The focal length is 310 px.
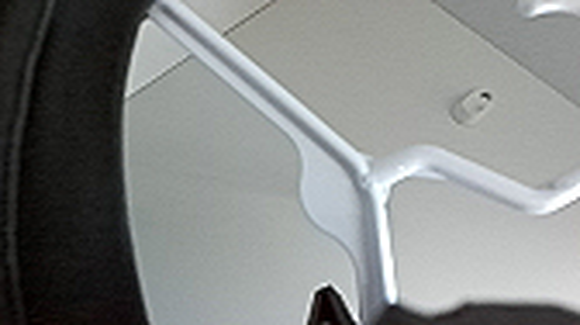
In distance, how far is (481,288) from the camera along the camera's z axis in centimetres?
22.5

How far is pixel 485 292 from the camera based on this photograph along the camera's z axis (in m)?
0.22

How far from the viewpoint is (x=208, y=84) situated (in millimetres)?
264

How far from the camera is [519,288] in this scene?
0.23 metres

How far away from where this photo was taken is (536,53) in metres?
0.27

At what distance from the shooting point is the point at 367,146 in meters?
0.25

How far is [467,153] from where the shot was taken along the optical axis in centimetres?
25.3
